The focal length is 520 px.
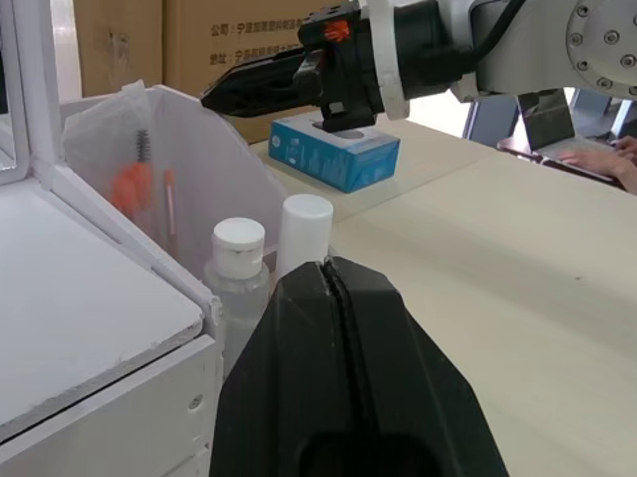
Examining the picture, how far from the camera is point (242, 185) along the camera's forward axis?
29.7 centimetres

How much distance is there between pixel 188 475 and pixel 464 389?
0.168 metres

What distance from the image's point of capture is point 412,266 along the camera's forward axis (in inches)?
17.57

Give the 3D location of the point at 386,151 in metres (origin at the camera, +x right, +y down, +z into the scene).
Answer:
(0.072, -0.095, 0.571)

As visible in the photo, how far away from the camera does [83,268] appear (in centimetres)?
18.7

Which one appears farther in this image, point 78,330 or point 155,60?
point 155,60

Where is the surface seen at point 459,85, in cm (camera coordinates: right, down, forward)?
(7.2, -8.0, 27.3)

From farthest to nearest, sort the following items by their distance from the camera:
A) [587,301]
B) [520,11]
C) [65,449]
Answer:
1. [587,301]
2. [520,11]
3. [65,449]

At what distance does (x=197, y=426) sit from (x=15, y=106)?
151mm

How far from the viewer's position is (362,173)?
21.66 inches

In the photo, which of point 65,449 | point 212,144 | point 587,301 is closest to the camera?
point 65,449

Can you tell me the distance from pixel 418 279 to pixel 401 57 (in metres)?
0.212

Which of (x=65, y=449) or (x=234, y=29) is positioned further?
(x=234, y=29)

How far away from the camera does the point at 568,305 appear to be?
1.388 feet

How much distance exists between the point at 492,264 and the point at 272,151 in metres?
0.266

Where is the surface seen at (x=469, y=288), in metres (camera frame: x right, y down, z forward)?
(0.119, 0.039, 0.428)

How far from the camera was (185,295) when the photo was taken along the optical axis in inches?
7.29

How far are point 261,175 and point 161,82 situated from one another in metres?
0.264

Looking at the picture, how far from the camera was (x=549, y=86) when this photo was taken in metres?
0.253

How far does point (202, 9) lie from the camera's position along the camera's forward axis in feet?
1.596

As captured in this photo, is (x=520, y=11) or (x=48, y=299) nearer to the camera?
(x=48, y=299)

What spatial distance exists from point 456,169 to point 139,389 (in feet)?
1.822

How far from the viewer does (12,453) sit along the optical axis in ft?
0.433
